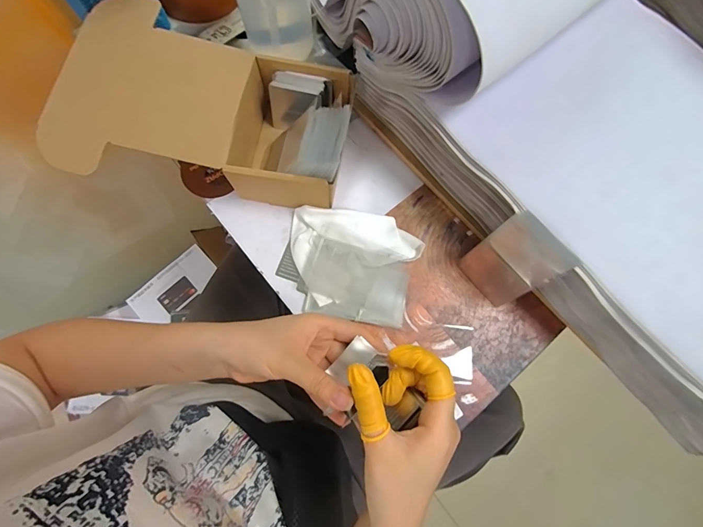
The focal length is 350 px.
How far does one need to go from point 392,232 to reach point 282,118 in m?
0.183

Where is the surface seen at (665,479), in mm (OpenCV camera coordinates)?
(806, 556, 897)

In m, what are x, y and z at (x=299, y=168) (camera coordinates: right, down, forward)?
(-0.043, -0.080, 0.297)

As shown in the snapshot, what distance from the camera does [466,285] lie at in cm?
34.9

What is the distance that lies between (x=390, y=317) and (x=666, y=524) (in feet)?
3.685

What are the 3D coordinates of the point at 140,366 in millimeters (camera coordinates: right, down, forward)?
(-185, 90, 306)

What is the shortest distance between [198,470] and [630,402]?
3.660 ft

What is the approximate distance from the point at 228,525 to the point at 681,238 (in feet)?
1.425

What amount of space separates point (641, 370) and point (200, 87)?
0.467 metres

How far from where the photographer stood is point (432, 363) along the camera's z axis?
0.259m

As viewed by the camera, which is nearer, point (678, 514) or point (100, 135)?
point (100, 135)

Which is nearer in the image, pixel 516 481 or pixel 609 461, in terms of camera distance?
pixel 609 461

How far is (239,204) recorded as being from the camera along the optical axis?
0.362 meters

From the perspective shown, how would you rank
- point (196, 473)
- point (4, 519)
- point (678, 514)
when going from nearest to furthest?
point (4, 519)
point (196, 473)
point (678, 514)

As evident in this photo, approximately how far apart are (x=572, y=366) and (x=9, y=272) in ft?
4.996

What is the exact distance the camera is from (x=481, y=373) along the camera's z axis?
326 millimetres

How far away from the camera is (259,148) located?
38.6cm

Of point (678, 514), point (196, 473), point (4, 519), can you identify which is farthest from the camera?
point (678, 514)

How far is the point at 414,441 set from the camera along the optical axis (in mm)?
239

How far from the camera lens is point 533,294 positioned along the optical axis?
0.350 metres

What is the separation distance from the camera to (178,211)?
0.947m

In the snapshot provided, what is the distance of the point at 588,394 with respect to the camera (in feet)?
3.337

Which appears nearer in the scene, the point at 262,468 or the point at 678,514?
the point at 262,468
